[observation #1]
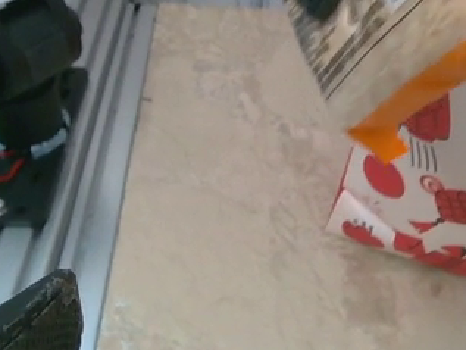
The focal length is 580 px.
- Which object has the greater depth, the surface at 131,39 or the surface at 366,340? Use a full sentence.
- Ranking the surface at 131,39 and the surface at 366,340 by depth, the farther comes out as the surface at 131,39.
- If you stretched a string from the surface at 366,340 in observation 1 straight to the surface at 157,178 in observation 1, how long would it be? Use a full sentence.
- The direct distance between the surface at 366,340 in observation 1 and the surface at 157,178 in observation 1 works out to 222 mm.
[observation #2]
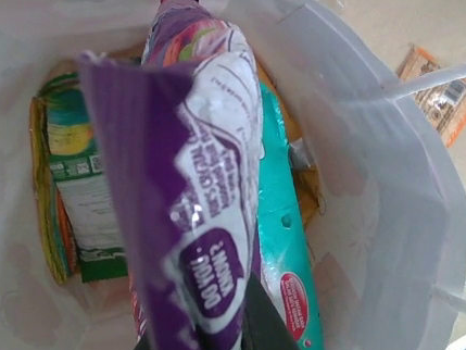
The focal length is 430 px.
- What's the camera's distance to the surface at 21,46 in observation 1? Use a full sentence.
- From where the picture was taken, the surface at 21,46 in observation 1 is about 430 mm away.
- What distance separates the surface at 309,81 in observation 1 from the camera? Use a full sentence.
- Relative to the camera, the surface at 309,81 in observation 1 sits at a depth of 625 mm.
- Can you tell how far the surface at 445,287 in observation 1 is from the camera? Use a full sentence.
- The estimated depth of the surface at 445,287 in observation 1 from the camera is 454 mm.
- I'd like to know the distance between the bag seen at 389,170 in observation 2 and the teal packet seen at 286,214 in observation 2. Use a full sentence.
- As the crow flies, the bag seen at 389,170 in observation 2 to the teal packet seen at 286,214 in observation 2 is 46 mm.
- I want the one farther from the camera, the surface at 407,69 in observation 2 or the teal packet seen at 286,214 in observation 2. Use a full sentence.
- Between the surface at 407,69 in observation 2 and the teal packet seen at 286,214 in observation 2, the greater distance from the camera belongs to the surface at 407,69 in observation 2.
